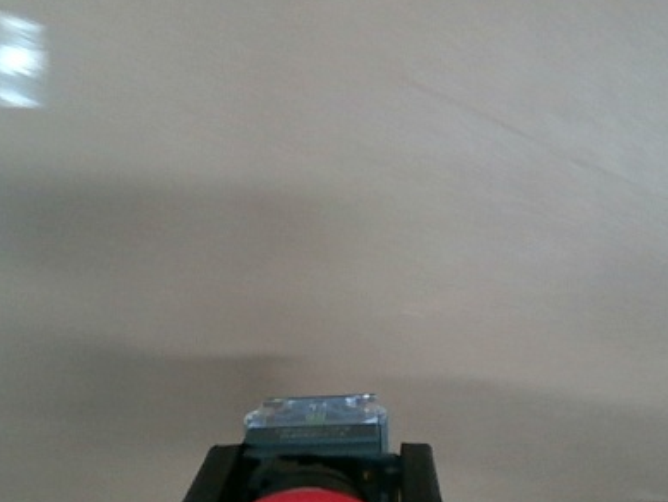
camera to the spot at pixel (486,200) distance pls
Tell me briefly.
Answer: It's 23.8 centimeters away.
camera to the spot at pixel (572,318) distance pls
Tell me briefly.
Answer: It's 24.2 centimeters away.
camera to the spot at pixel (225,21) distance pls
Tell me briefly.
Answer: It's 23.2 centimeters away.
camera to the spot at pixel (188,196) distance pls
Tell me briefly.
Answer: It's 24.0 centimeters away.
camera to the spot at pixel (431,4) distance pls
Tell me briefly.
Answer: It's 23.0 centimeters away.
